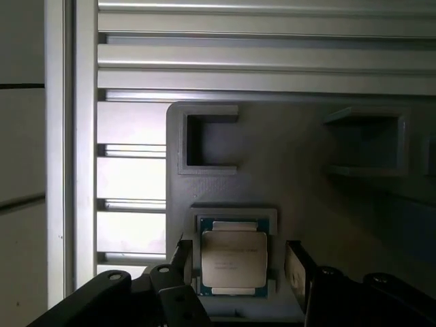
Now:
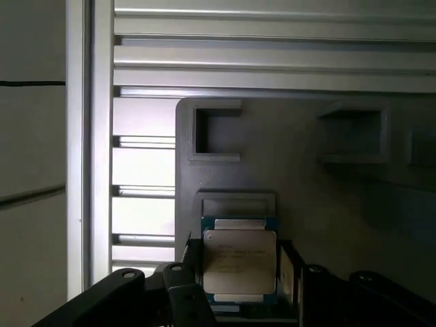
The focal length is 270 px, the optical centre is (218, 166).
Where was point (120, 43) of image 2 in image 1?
[106, 41]
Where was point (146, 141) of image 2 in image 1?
[134, 150]
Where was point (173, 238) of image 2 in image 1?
[164, 256]
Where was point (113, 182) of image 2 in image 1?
[98, 195]
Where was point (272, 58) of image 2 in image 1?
[274, 58]
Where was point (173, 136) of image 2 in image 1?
[164, 144]
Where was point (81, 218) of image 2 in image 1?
[63, 234]
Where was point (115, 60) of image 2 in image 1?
[99, 61]
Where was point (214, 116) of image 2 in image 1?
[209, 122]
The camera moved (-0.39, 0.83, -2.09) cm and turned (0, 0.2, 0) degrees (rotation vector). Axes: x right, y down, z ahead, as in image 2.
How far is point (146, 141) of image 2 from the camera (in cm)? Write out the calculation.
Same point in image 1: (134, 150)
Lens distortion: small
Corrected for the turn = (134, 150) rotated by (0, -0.2, 0) degrees = (133, 150)
Disparity in x = 133 - 146 = -13 px
Pixels from centre = 133 - 218 = -85 px
Depth = (focal length * move right - pixels from centre * move ahead) / disparity = (270 * (-0.39) - (-85) * (-2.09)) / (-13) = (-105.3 - 177.65) / (-13) = -282.95 / (-13) = 21.8 cm
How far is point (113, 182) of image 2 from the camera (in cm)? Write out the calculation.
Same point in image 1: (98, 195)
Lens distortion: small
Corrected for the turn = (98, 195) rotated by (0, -0.2, 0) degrees = (97, 195)
Disparity in x = 97 - 113 = -16 px
Pixels from centre = 97 - 218 = -121 px
Depth = (focal length * move right - pixels from centre * move ahead) / disparity = (270 * (-0.39) - (-121) * (-2.09)) / (-16) = (-105.3 - 252.89) / (-16) = -358.19 / (-16) = 22.4 cm
